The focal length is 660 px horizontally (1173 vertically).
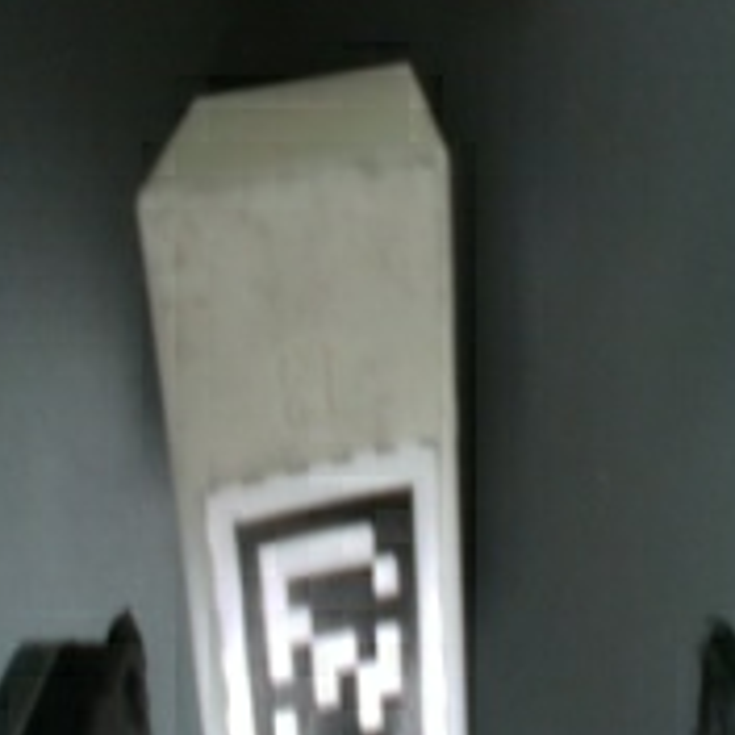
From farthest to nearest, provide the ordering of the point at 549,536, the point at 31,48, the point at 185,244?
the point at 549,536 > the point at 31,48 > the point at 185,244

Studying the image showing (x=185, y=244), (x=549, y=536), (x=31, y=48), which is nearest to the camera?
(x=185, y=244)

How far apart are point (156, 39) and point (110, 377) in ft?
0.096

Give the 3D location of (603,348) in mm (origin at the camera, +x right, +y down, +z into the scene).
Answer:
(37, -2, 103)

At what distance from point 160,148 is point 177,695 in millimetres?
51

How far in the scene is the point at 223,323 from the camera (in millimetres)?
66

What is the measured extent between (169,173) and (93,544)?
0.168ft

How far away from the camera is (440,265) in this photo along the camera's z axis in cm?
6.6

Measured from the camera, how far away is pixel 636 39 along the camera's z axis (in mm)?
93

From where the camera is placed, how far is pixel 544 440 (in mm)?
106

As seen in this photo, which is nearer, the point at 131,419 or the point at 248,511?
the point at 248,511

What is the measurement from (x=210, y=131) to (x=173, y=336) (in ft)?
0.060

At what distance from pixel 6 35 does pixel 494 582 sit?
0.086m

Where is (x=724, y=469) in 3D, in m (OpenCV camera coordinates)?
(0.059, 0.009, 0.108)

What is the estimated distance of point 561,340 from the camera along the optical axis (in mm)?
102

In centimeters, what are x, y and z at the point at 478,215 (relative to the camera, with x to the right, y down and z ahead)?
(1.6, -1.3, 9.7)

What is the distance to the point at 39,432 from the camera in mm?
101

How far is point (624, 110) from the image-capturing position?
0.095m

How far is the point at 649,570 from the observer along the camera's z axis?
112mm

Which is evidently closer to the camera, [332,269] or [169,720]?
[332,269]

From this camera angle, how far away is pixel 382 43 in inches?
3.60

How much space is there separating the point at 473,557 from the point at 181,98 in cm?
6.1

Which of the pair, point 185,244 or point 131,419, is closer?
point 185,244
